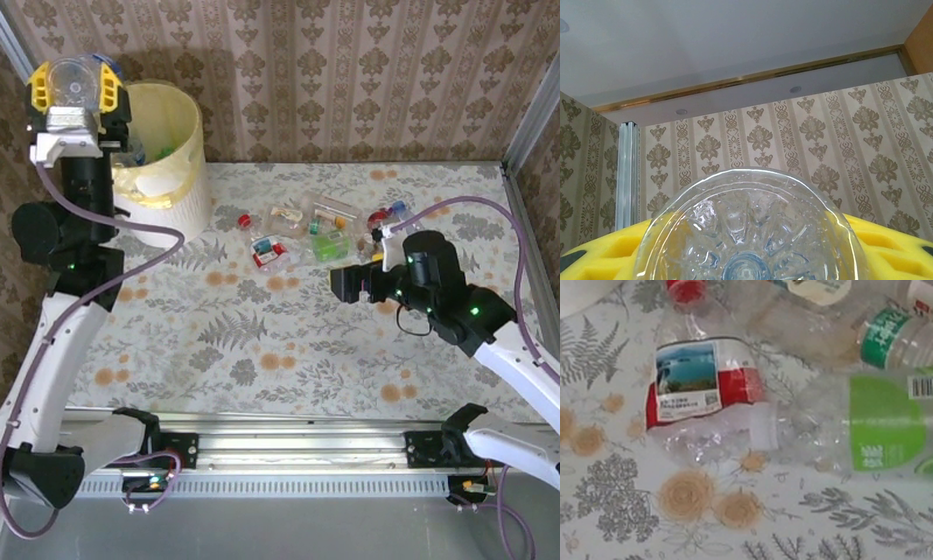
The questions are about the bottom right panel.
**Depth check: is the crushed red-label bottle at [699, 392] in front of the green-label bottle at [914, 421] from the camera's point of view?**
nope

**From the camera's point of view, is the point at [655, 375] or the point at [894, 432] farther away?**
point at [655, 375]

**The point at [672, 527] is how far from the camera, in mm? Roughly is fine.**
390

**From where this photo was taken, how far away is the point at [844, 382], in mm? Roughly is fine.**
357

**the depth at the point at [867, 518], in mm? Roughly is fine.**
365

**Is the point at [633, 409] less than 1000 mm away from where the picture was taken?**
yep

